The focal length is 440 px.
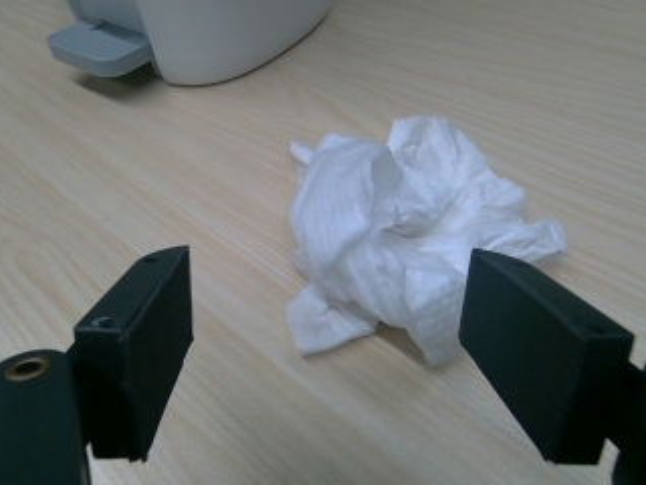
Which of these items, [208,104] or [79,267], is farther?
[208,104]

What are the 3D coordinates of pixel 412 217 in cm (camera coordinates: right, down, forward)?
(3.4, -1.0, 17.3)

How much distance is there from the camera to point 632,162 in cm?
23.6

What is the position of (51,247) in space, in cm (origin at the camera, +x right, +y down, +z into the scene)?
(-12.7, 0.2, 19.4)

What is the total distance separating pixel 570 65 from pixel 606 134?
7.4 cm

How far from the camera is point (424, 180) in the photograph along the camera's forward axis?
0.20m

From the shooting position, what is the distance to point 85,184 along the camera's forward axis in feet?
0.73

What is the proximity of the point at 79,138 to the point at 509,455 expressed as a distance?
0.859ft

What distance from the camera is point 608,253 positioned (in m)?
0.20

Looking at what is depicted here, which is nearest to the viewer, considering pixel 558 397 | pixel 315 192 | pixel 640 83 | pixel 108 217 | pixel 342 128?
pixel 558 397

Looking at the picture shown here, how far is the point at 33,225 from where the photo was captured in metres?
0.20

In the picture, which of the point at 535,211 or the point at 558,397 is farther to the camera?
the point at 535,211

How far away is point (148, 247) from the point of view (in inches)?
7.69

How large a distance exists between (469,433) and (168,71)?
0.26m

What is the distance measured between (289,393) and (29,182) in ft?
0.60

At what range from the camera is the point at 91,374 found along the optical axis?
6.3 cm

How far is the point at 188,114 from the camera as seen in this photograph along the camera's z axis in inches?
10.37
